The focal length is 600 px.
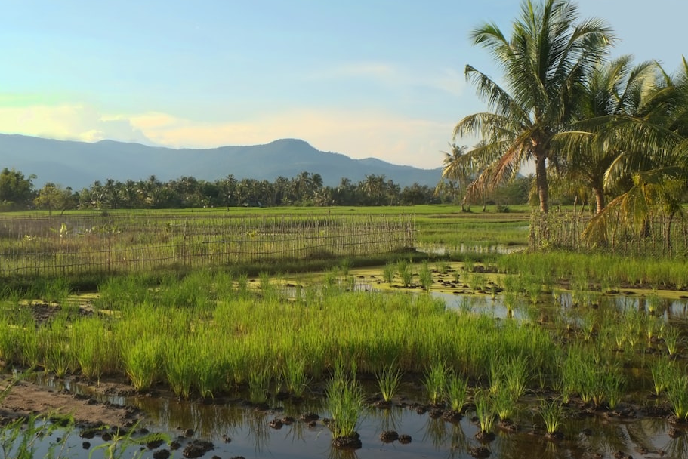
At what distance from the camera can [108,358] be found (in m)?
5.86

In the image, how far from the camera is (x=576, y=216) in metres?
15.8

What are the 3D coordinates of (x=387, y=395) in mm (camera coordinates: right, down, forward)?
(384, 1460, 5228)

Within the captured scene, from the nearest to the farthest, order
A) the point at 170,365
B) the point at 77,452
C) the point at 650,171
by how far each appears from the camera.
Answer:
1. the point at 77,452
2. the point at 170,365
3. the point at 650,171

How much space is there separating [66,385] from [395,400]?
3093mm

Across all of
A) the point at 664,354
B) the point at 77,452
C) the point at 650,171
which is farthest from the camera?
the point at 650,171

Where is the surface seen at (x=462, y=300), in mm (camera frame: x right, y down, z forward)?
(1957, 1179, 9864)

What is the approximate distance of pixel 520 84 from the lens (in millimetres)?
16505

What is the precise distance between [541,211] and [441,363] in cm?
1225

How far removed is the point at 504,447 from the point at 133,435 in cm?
276

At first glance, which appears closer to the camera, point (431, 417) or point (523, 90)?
point (431, 417)

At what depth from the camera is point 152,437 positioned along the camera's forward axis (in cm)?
296

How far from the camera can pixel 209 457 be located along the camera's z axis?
4.21m

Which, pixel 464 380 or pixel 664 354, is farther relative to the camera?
pixel 664 354

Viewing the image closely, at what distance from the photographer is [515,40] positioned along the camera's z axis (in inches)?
650

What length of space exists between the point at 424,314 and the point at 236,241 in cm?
753

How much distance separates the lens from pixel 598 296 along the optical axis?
10.6 metres

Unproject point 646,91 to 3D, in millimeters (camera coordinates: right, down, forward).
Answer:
(9245, -4217, 18359)

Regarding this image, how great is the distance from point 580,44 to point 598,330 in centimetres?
1076

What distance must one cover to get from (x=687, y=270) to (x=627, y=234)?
10.7 ft

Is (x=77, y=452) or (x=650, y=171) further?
(x=650, y=171)

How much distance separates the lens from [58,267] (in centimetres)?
1142

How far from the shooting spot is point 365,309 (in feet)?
26.1
